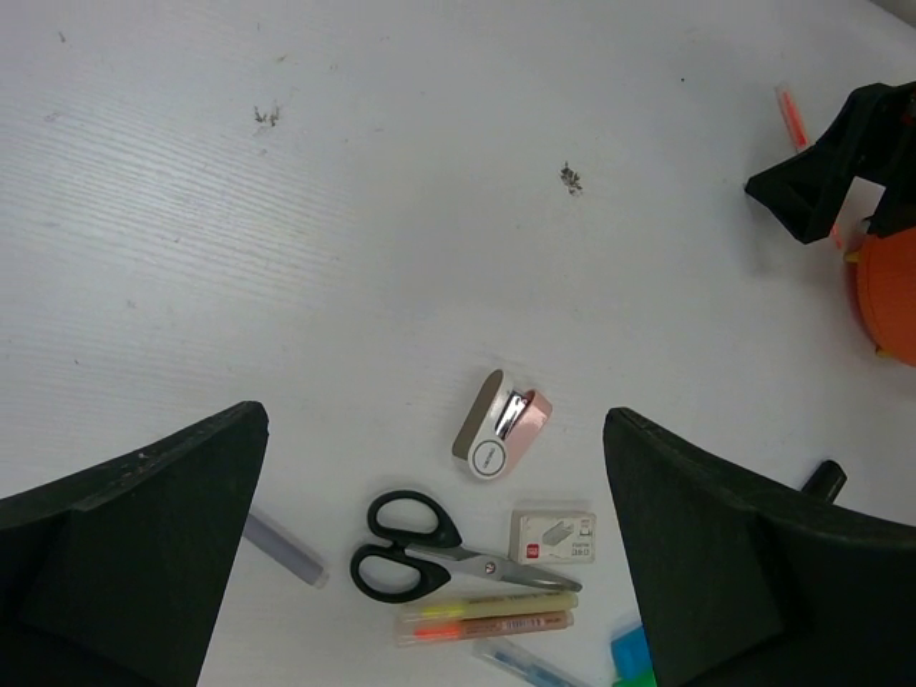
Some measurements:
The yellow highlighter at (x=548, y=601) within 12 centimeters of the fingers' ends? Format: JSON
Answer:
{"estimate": false}
